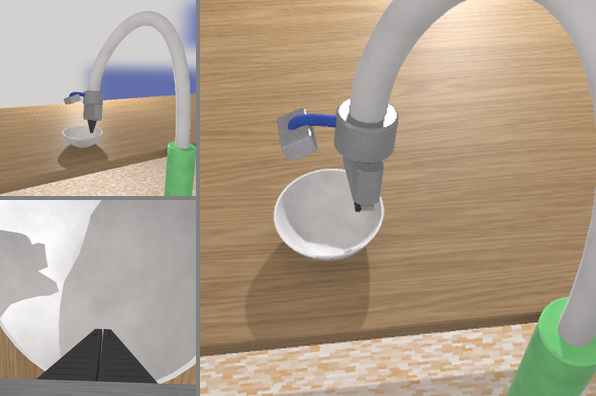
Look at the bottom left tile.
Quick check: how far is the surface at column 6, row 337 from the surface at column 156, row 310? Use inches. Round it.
Roughly 6 inches.

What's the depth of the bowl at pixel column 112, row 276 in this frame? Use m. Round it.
Roughly 0.15 meters.

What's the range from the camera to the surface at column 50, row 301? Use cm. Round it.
Roughly 16 centimeters.

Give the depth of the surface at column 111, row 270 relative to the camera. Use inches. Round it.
Roughly 6 inches.

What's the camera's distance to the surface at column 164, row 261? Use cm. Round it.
Roughly 13 centimeters.

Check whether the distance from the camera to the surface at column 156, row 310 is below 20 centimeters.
Yes.

